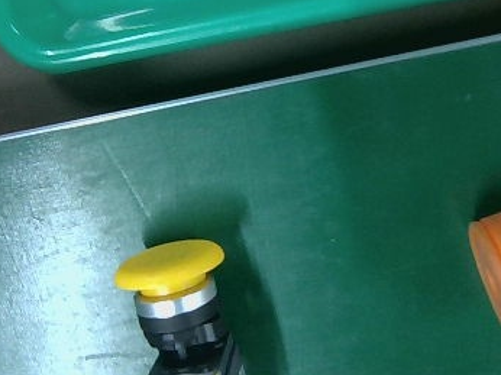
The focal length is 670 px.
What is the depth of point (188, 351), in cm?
23.4
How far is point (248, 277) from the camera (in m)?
0.25
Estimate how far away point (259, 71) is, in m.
0.31
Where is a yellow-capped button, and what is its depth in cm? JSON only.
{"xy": [167, 270], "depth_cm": 23.2}
